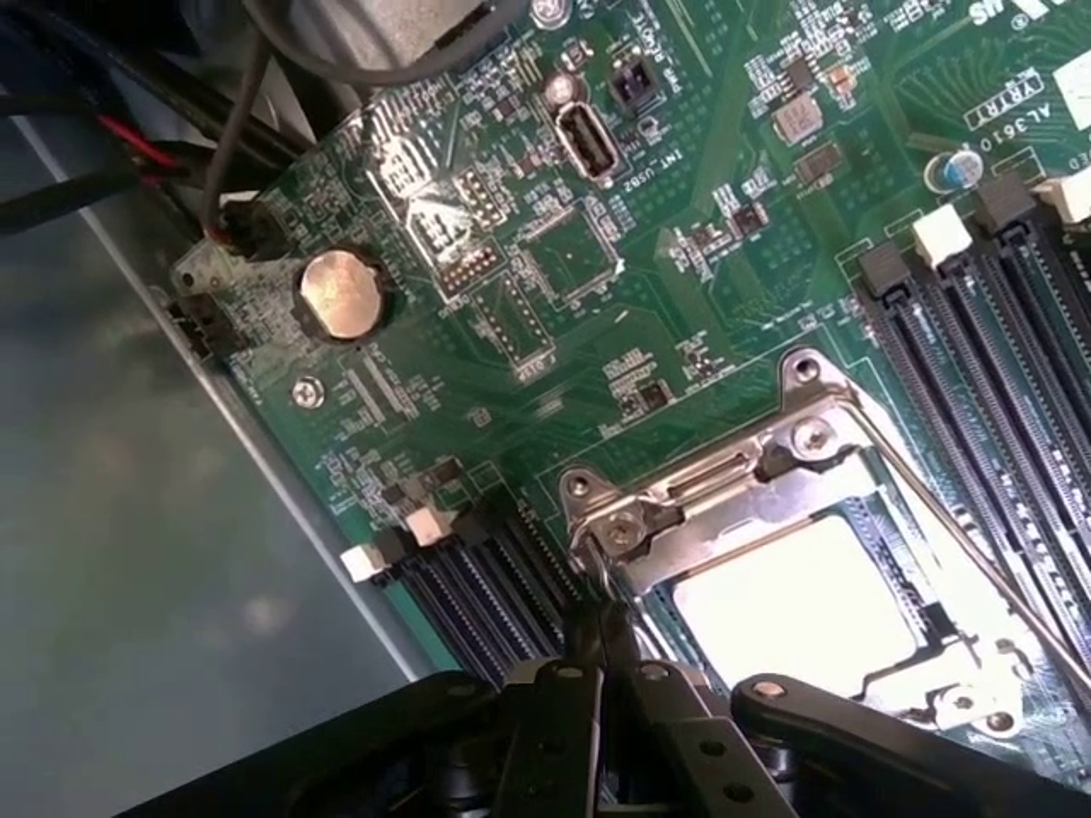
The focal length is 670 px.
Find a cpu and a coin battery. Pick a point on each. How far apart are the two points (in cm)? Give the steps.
Cpu: at (798, 600), depth ≈ 14.7 cm
Coin battery: at (341, 292), depth ≈ 15.1 cm
Offset in the image plane ≈ 12.2 cm
Depth offset = 15.1 - 14.7 = 0.4 cm
Straight-line distance = sqrt(offset in the image plane^2 + depth offset^2) = sqrt(12.2^2 + 0.4^2) = 12.2 cm
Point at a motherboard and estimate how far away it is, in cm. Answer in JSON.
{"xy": [510, 341], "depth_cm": 15.2}
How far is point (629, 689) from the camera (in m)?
0.105
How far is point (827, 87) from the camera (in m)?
0.125
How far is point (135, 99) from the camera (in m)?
0.169
